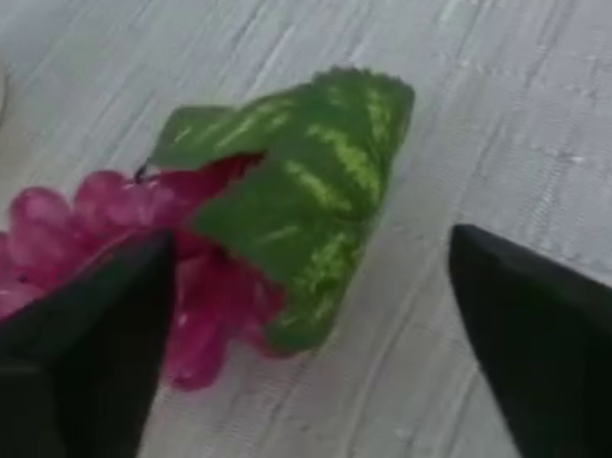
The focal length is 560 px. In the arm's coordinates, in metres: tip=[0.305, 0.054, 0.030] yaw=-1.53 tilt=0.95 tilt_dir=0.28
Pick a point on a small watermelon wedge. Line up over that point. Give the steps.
Small watermelon wedge: pixel (298, 192)
Spot straight below the gripper: (322, 265)
Gap right in the picture ≈ -0.002 m
Gap up in the picture ≈ 0.012 m
Picture right, in the arm's axes = (cos(yaw), sin(yaw)) = (cos(-1.53), sin(-1.53)) = (0.041, -0.999)
Picture up, in the arm's axes = (-sin(yaw), cos(yaw)) = (0.999, 0.041)
Move = gap right × picture right + gap up × picture up = -0.002 × (0.041, -0.999) + 0.012 × (0.999, 0.041) = (0.012, 0.002) m
Goal = tip + move = (0.305, 0.054) + (0.012, 0.002) = (0.317, 0.056) m
Distance to move = √(0.012² + 0.002²) = 0.012 m
Already lined up (within 0.02 m)? 0.012 < 0.02, so yes
